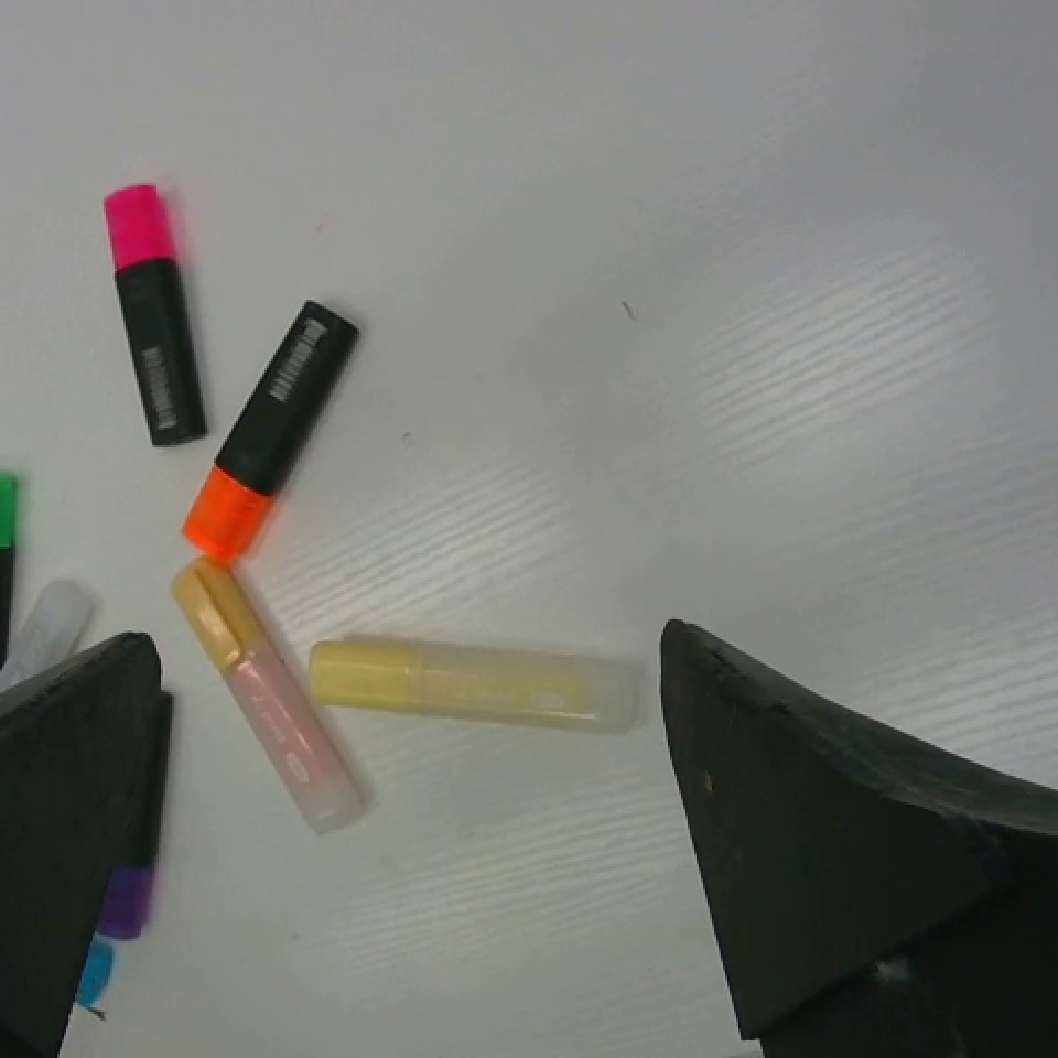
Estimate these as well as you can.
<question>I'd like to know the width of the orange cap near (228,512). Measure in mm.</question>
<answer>Approx. 27 mm</answer>
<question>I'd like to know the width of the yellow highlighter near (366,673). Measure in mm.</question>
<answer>Approx. 24 mm</answer>
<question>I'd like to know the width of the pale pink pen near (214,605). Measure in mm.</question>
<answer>Approx. 22 mm</answer>
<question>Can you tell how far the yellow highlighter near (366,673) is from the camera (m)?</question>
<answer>Approx. 0.31 m</answer>
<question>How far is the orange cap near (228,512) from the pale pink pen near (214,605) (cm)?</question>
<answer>Approx. 4 cm</answer>
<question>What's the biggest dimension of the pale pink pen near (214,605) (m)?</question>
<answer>Approx. 0.12 m</answer>
